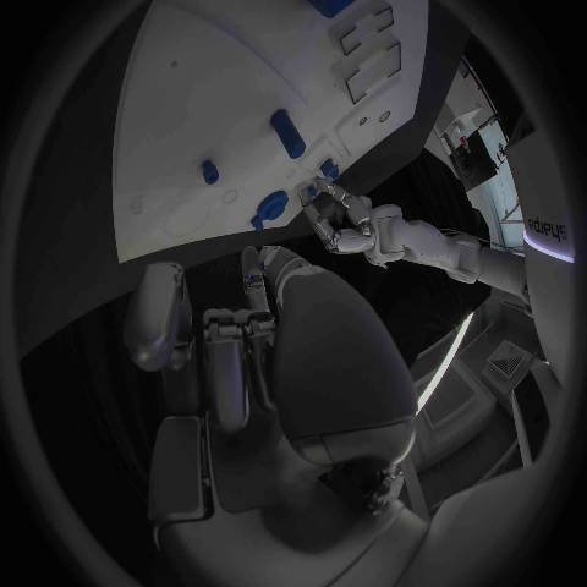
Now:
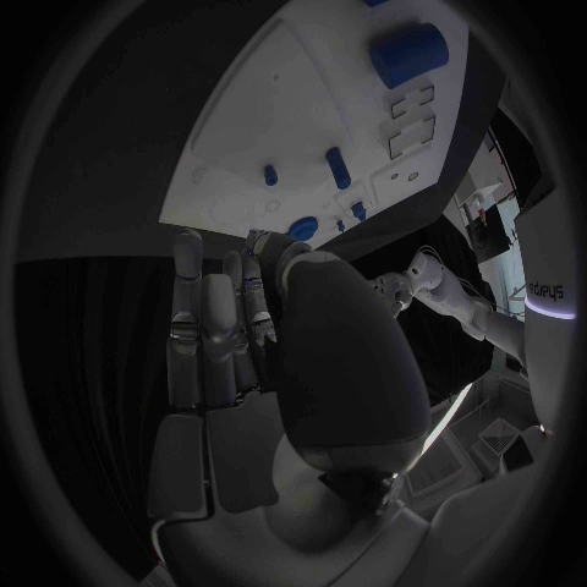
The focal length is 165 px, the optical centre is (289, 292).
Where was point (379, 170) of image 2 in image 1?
[344, 119]
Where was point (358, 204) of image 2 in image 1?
[328, 162]
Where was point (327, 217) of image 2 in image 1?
[295, 185]
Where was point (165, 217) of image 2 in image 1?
[123, 255]
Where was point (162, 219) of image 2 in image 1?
[121, 259]
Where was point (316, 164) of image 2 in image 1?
[263, 136]
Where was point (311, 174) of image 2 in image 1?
[260, 150]
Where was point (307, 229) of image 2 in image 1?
[276, 205]
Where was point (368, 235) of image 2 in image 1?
[347, 188]
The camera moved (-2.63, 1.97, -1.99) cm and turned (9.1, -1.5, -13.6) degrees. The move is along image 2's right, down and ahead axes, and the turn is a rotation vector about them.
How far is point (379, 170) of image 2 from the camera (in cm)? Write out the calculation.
Match in image 1: (344, 119)
Lens distortion: too large to triangulate
Depth ≈ 21.0 cm
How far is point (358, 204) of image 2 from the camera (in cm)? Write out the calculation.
Match in image 1: (328, 162)
Lens distortion: too large to triangulate
Depth ≈ 27.9 cm
